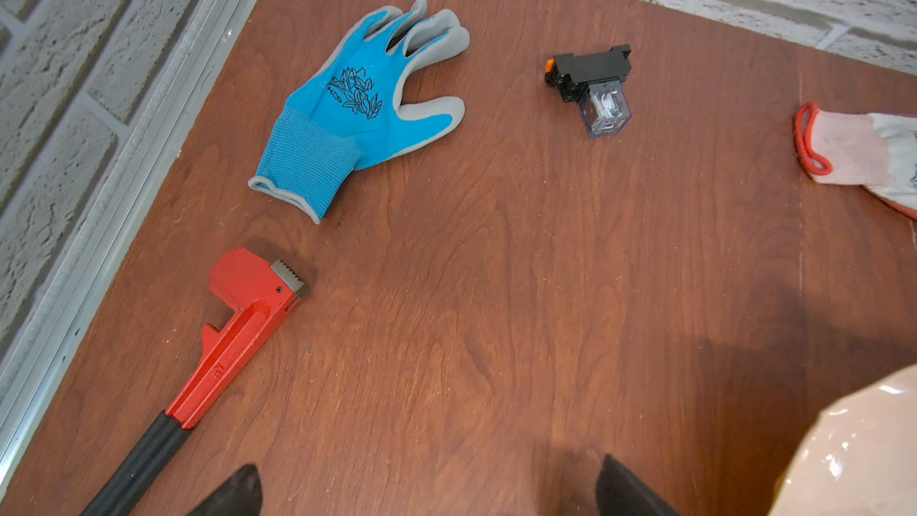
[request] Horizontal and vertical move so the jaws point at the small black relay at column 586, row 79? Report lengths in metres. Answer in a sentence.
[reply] Pointing the fingers straight at the small black relay at column 586, row 79 calls for a shift of 0.134 m right and 0.099 m up.
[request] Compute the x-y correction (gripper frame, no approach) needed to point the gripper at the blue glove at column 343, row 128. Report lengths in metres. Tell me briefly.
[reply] You'd move 0.074 m left and 0.064 m up.
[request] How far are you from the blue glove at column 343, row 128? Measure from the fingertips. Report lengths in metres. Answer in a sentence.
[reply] Measured from the fingertips, the blue glove at column 343, row 128 is 0.262 m away.
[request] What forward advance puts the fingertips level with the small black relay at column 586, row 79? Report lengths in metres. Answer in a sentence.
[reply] Looking down the gripper's axis, the fingertips are behind the small black relay at column 586, row 79 by 0.275 m.
